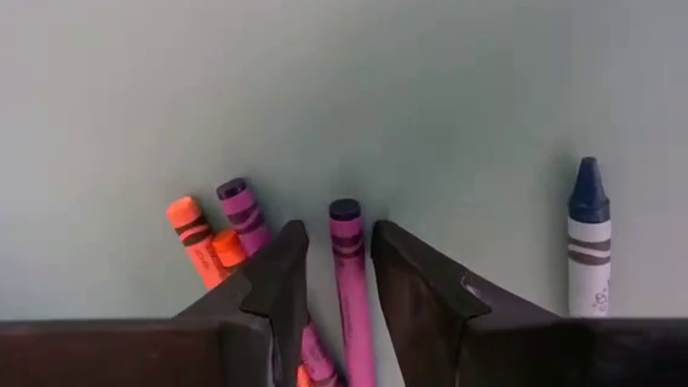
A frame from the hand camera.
To crop the purple crayon at column 348, row 278 out of this picture while leaving the orange crayon at column 194, row 242 in, which edge, left or right, should the crop come from?
Answer:
Right
For an arm entering from the right edge of the camera's view, which of the purple crayon at column 348, row 278 or the orange crayon at column 194, row 242 is first in line?
Answer:
The purple crayon
